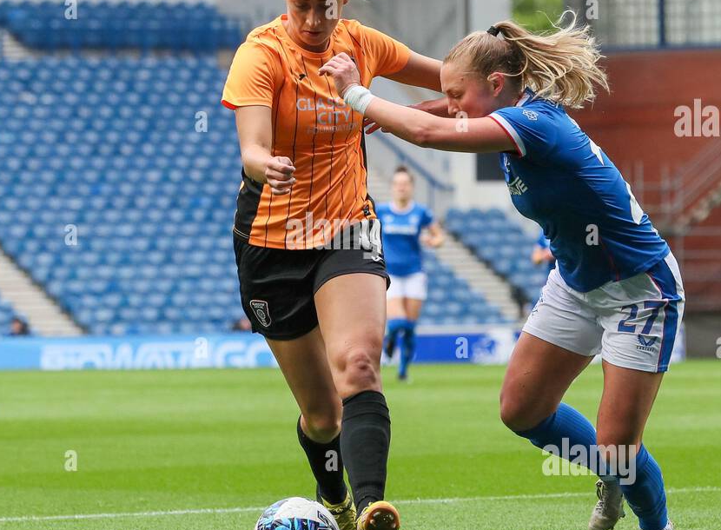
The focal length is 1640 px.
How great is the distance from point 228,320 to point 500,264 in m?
6.08

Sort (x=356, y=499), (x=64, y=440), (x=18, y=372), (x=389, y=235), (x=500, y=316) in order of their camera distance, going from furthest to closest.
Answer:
(x=500, y=316) > (x=18, y=372) > (x=389, y=235) > (x=64, y=440) > (x=356, y=499)

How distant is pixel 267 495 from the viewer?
9148 mm

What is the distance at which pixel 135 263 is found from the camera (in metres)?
29.7

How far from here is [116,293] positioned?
29.0 meters

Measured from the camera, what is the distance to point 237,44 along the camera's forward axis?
1378 inches

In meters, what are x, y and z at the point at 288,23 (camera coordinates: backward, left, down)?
(-6.37, 0.28, -0.94)

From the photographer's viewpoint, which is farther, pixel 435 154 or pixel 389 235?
pixel 435 154

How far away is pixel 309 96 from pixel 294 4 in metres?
0.35

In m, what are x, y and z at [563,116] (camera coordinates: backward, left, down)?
(-5.99, -0.74, -0.54)

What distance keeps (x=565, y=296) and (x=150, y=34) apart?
95.7ft

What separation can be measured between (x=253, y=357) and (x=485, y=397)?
9.54 metres

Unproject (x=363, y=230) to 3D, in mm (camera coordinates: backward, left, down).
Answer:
(-6436, -12, -135)

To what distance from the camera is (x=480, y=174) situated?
34280mm

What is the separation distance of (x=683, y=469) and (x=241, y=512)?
330 cm

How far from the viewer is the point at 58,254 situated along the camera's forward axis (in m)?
29.7

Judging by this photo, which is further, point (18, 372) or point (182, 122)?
point (182, 122)

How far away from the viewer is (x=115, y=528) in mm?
7653

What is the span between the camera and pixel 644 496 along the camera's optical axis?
623 centimetres

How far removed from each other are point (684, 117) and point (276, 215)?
2909 centimetres

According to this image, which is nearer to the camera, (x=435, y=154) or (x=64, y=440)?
(x=64, y=440)

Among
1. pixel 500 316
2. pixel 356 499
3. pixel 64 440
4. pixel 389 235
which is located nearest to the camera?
pixel 356 499

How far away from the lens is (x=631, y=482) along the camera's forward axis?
6189 millimetres
